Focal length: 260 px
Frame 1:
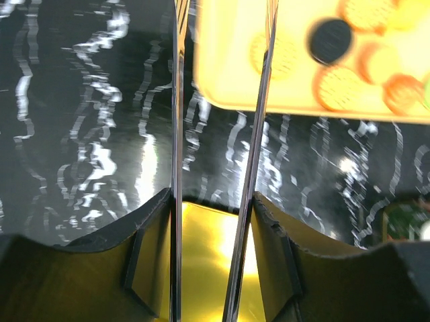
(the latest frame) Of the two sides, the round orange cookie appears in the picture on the right.
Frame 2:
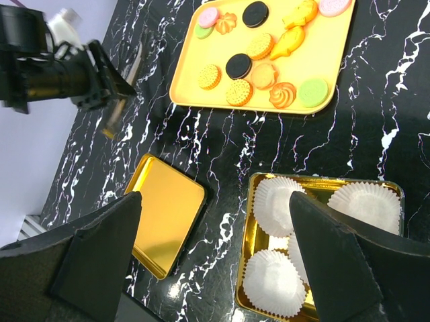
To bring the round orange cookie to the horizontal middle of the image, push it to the left.
